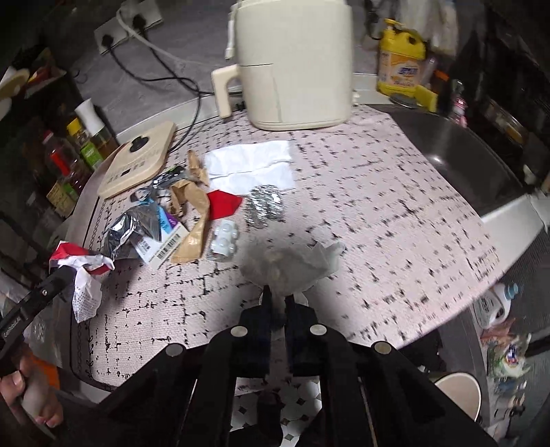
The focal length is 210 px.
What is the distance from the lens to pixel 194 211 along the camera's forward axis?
0.882 feet

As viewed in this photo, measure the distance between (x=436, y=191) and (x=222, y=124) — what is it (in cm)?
43.1

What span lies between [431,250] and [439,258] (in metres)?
0.01

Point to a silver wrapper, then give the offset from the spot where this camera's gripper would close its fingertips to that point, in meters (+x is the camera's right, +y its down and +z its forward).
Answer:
(127, 230), offset (-0.163, -0.042, 0.063)

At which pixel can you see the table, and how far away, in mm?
(395,213), 230 mm

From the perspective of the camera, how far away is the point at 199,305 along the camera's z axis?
0.20 m

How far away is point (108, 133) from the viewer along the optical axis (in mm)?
386

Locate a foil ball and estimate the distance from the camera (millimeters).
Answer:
(265, 206), 225 millimeters

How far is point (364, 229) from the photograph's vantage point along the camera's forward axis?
8.81 inches

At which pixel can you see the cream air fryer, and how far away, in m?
(296, 62), 0.233 m

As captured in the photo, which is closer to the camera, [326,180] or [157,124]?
[326,180]

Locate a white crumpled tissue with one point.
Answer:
(292,265)

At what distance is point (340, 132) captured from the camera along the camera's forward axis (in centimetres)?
33.7

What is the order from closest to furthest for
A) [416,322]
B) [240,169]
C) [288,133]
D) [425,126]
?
[416,322] → [240,169] → [288,133] → [425,126]

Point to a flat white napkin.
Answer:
(254,165)

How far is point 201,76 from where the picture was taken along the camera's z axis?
15.41 inches

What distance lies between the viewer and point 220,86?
0.33 metres

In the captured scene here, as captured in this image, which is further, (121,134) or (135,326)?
(121,134)

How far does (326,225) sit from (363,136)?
0.680ft

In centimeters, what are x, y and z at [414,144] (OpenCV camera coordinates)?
(39.1, -25.6, 45.6)

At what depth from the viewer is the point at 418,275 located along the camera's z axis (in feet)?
0.60

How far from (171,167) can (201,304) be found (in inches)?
10.91

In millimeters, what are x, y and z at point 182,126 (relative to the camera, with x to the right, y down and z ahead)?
(-238, -283, 455)
